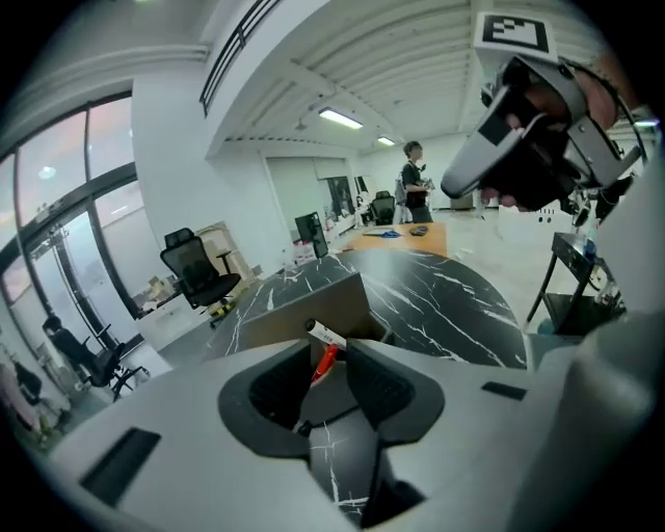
What's the camera's distance to the spot at pixel column 334, row 206 in feet? Roughly is fine. Say it as you would aloud. -> seventeen feet
Judging from the image, how far is the brown box holder at pixel column 301, row 312 from the spot at pixel column 192, row 210 in feet? Roughly is fine. Say it as you would aloud. -> ten feet
Where along the depth axis is the spot at pixel column 282, row 168, counting from the camera in feet? Roughly is fine. Say it as you would aloud. -> eleven feet
Check whether the distance from the camera to the brown box holder at pixel column 301, row 312 exceeds 1.2 feet. -> nope
If I'm looking through this camera, how far away is the spot at pixel column 355, row 246 in feet? Roughly is fine. Say it as you would aloud. -> five feet
